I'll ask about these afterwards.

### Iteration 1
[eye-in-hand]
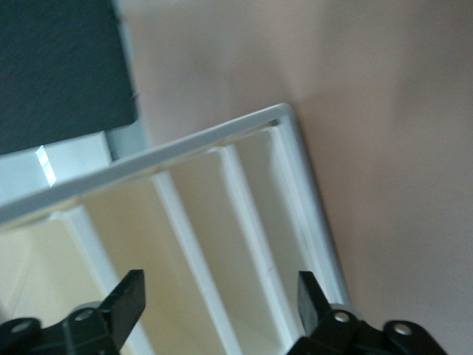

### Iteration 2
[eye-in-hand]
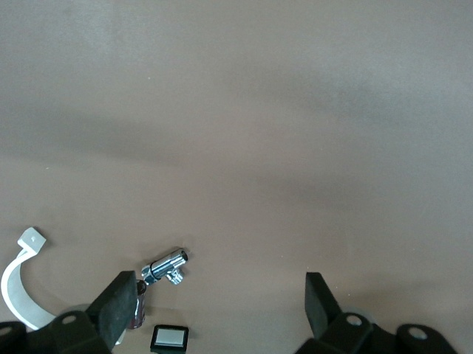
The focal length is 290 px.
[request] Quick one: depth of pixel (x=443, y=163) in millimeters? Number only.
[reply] 337
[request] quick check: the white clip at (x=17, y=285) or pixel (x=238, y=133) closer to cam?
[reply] pixel (x=238, y=133)
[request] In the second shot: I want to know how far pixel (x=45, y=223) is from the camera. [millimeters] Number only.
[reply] 342
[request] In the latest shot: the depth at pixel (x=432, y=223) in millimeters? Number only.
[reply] 372
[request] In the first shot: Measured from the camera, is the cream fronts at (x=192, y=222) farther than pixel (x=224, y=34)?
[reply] no
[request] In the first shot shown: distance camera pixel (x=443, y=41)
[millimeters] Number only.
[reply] 189
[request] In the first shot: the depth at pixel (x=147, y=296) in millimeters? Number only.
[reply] 239
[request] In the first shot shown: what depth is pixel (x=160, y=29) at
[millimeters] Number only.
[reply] 473
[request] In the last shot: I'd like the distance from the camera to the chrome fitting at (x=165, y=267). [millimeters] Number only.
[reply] 355
